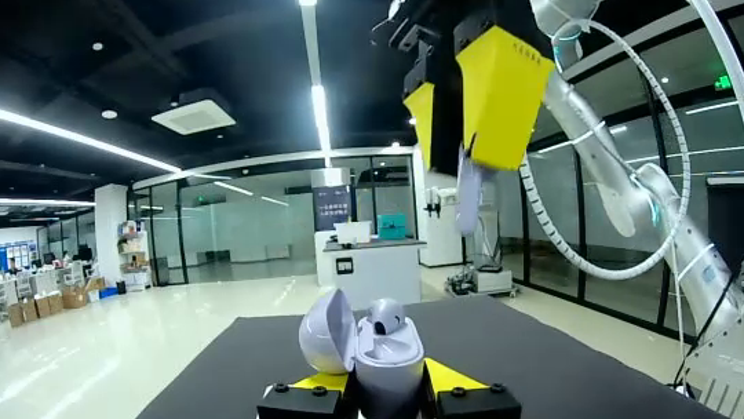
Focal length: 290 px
width of the earbud located at (386, 313) in centimeters?

~1.4 centimeters

